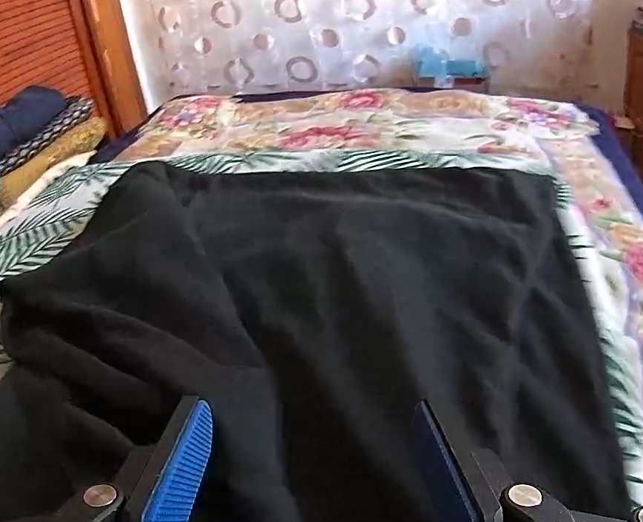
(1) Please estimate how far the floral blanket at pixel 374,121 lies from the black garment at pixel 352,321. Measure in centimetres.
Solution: 106.6
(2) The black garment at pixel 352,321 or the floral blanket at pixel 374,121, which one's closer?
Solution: black garment
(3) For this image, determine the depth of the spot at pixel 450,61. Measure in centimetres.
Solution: 177.6
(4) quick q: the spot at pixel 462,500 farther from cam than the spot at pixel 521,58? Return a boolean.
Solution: False
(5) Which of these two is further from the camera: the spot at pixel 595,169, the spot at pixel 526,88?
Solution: spot at pixel 526,88
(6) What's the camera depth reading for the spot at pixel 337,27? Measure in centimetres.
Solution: 187.2
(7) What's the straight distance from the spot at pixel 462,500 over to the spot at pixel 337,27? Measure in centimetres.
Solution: 210.4
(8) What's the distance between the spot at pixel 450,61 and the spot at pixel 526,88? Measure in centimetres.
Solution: 36.7
